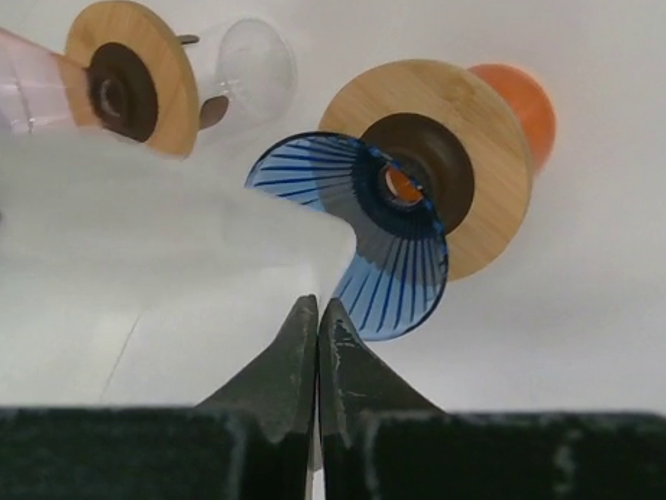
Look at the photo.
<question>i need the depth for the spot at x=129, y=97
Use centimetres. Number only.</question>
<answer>36.9</answer>
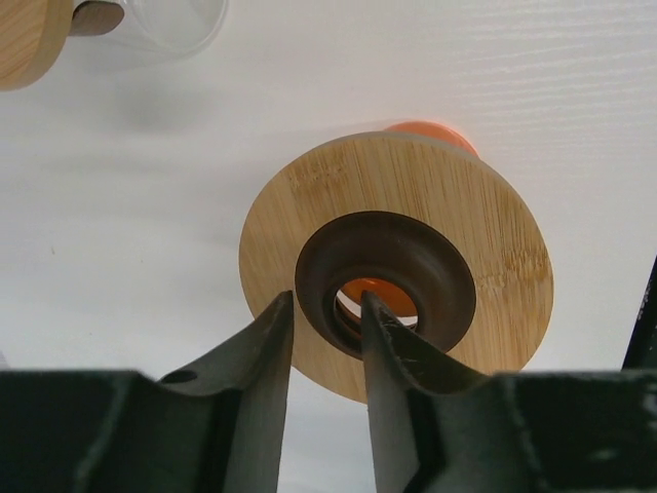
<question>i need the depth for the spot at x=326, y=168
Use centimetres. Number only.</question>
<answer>14.0</answer>
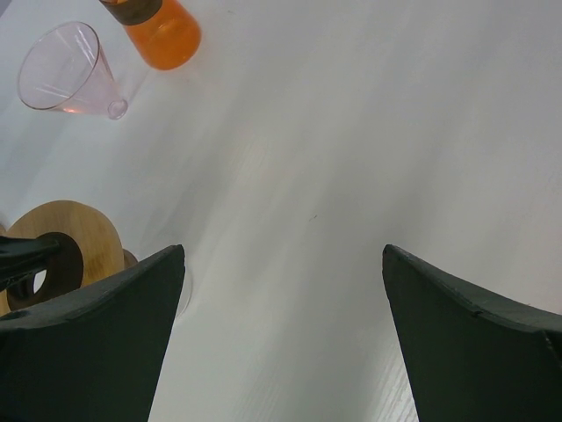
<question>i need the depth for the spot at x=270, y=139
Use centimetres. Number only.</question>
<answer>39.5</answer>
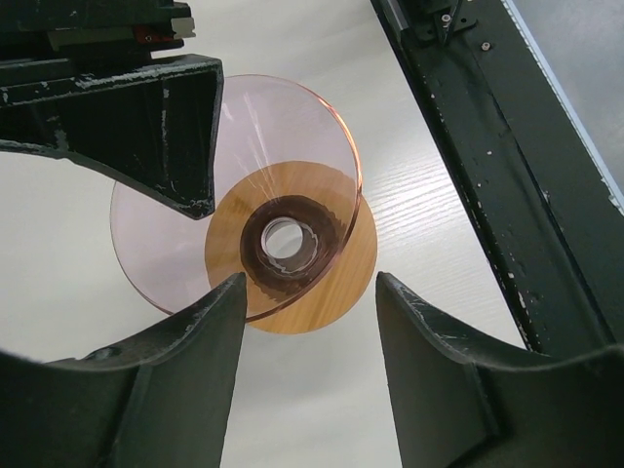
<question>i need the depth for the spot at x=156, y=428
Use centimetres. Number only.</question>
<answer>6.7</answer>
